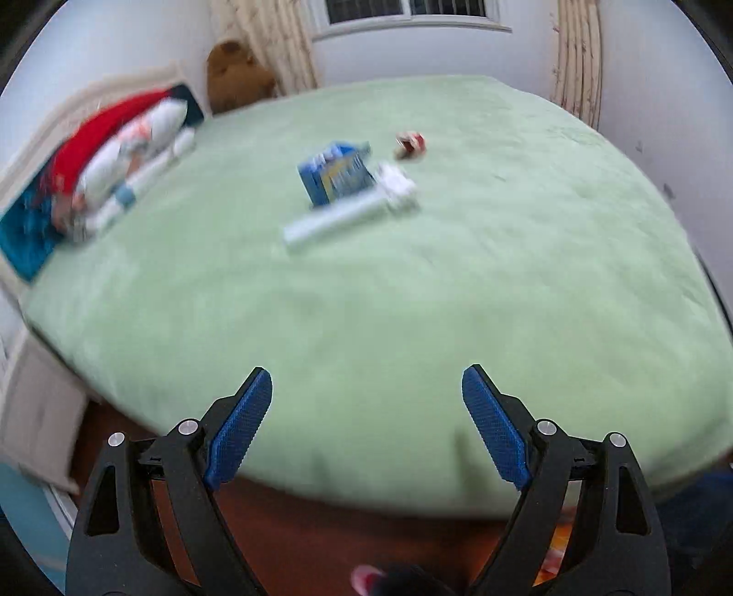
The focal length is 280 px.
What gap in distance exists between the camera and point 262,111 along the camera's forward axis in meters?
1.130

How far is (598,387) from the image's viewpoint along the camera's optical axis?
13.4cm

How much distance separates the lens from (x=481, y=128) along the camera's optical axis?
465 mm

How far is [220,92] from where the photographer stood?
1471 mm

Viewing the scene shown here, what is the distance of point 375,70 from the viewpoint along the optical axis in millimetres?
1638

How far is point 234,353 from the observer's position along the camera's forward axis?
208mm

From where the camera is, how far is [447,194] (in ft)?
0.996

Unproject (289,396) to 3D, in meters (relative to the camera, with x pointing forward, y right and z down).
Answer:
(0.180, -0.055, 0.067)

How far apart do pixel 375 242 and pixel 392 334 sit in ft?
0.341

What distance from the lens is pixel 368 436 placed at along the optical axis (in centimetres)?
15.8

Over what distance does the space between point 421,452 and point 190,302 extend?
0.852 feet

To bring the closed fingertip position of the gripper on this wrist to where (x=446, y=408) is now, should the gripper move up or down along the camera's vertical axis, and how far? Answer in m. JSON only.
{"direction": "down", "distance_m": 0.031}

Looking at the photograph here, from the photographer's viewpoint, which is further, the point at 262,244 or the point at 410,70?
the point at 410,70

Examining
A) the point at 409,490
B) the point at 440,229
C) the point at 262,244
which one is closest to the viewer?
the point at 409,490

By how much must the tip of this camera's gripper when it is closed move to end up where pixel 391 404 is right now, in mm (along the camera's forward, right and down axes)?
(34, 14, 30)

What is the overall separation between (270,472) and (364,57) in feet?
7.889

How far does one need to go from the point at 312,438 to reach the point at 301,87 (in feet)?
7.816

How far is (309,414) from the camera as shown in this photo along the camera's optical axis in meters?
0.172

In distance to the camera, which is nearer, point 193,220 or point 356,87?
point 193,220

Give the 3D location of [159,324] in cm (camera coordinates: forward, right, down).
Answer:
(24.3, -22.7, 2.8)

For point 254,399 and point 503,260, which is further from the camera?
point 503,260

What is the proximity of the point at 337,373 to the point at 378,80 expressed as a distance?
158.5cm

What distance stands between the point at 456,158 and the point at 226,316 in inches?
14.67

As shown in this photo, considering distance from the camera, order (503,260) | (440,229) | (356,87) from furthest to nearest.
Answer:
(356,87)
(440,229)
(503,260)

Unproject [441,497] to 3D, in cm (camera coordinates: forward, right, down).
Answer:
(13.8, 4.5, 12.2)

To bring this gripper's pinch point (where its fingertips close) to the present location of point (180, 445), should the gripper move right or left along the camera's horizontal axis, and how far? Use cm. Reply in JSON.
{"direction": "left", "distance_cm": 5.3}

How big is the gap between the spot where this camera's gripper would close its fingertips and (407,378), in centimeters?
5.1
